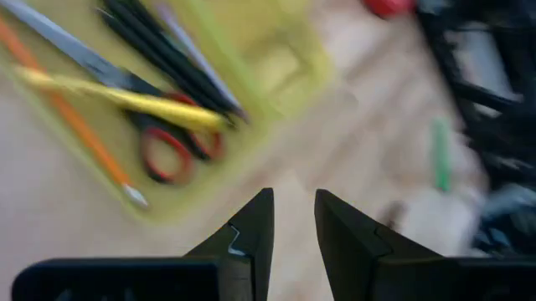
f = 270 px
**Question:** To aim at the orange pencil, where should the TCP go, across and up or down in centimetres? Return JSON. Use signs: + is right and up.
**Answer:** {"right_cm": -14.5, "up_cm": 0.9}

**Question:** how do i move the hand so it points straight at the yellow marker, left/right and up/down
Measure in centimetres. Return JSON. Use signs: + is right and up.
**Answer:** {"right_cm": -11.9, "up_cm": 2.7}

**Question:** Forward gap along the tool axis between gripper tips and the orange pencil in centimetres? Return JSON.
**Answer:** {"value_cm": 8.8}

**Question:** how far till the fingertips are even with the yellow marker
Measure in centimetres. Return JSON.
**Answer:** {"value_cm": 10.8}

